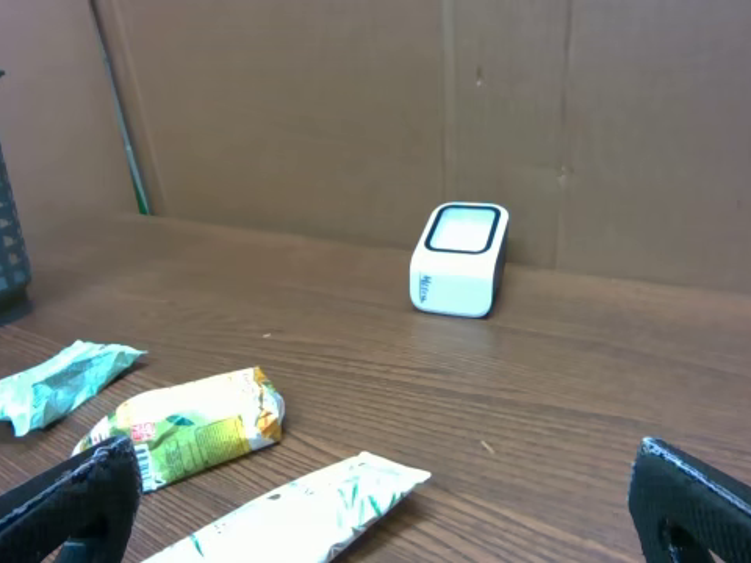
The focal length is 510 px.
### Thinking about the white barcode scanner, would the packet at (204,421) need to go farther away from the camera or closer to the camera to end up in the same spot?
farther

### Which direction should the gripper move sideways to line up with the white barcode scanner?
right

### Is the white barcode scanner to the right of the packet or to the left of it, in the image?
right

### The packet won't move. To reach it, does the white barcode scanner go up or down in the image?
down

